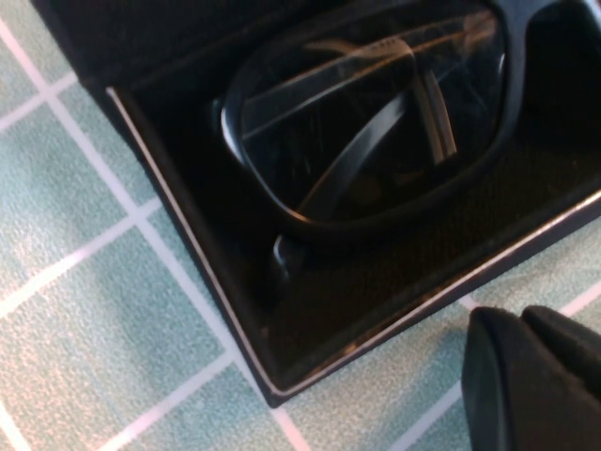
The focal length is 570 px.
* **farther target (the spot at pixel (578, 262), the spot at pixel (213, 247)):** the spot at pixel (578, 262)
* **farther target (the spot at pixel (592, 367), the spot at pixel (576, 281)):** the spot at pixel (576, 281)
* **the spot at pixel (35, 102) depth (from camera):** 15.5 cm
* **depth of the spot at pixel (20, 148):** 15.2 cm
